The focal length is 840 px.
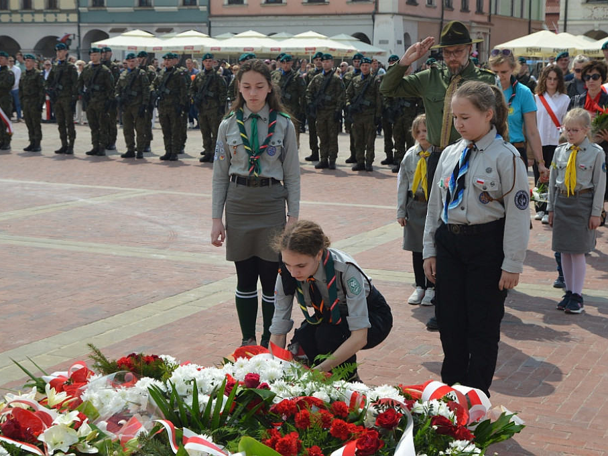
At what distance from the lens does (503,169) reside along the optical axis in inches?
164

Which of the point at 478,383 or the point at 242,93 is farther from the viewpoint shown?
the point at 242,93

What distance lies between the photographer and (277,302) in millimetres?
4455

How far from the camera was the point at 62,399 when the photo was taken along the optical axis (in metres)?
3.46

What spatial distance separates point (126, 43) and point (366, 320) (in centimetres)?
2854

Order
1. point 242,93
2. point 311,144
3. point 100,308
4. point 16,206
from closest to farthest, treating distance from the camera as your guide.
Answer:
point 242,93 → point 100,308 → point 16,206 → point 311,144

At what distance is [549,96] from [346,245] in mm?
3162

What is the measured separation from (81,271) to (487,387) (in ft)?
15.1

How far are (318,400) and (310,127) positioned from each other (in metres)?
13.7

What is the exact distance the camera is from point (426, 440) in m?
3.17

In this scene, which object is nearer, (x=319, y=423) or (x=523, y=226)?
(x=319, y=423)

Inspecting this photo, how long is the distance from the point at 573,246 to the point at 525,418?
252 centimetres

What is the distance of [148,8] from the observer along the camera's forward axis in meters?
46.5

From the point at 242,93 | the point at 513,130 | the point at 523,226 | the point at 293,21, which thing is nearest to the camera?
the point at 523,226

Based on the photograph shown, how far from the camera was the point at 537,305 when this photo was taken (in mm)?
6834

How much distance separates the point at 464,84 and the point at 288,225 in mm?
1192

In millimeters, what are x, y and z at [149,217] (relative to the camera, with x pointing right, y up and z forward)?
(-1954, 132, 10641)

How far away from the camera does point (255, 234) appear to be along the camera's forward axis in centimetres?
546

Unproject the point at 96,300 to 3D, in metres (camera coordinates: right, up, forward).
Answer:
(-1.69, -0.59, 6.84)

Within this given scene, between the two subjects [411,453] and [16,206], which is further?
[16,206]

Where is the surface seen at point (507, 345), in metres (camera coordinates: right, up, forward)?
(1.41, -0.81, 5.78)

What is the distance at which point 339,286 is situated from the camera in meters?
4.33

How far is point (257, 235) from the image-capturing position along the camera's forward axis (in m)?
5.46
